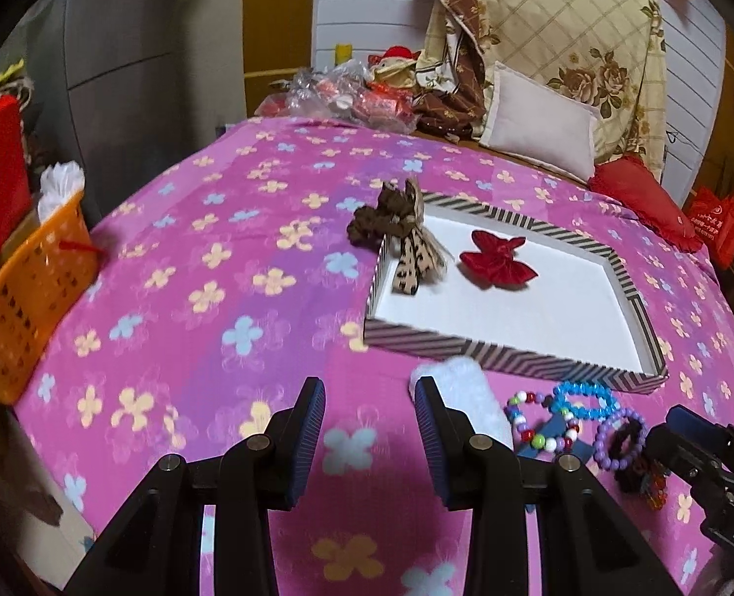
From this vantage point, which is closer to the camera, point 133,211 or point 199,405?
point 199,405

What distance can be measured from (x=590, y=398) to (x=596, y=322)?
0.11 m

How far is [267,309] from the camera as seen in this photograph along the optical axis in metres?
0.27

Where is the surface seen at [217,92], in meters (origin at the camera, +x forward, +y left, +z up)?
(1.122, 0.748, 1.037)

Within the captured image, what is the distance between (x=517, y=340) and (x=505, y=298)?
0.05 m

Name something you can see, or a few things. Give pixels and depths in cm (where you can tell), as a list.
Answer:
- red bow (496, 262): 31.0 cm
- red cushion (641, 198)
- striped shallow box (498, 358): 22.1 cm
- orange basket (31, 292)
- blue bead bracelet (585, 400)
- purple bead bracelet (617, 439)

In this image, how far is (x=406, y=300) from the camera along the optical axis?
0.29m

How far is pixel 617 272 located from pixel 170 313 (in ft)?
1.84

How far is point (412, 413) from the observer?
21.3 cm

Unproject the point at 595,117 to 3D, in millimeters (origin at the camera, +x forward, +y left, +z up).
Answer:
(720, -834, 675)

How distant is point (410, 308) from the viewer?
0.28 m

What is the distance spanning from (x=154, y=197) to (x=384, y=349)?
50.1 centimetres

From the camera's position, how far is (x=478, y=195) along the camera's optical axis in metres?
0.47

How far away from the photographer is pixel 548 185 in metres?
0.54

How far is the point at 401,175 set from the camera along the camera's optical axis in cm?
49.3

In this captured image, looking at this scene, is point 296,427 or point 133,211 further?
point 133,211

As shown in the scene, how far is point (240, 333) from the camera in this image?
253mm

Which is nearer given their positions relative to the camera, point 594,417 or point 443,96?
point 594,417
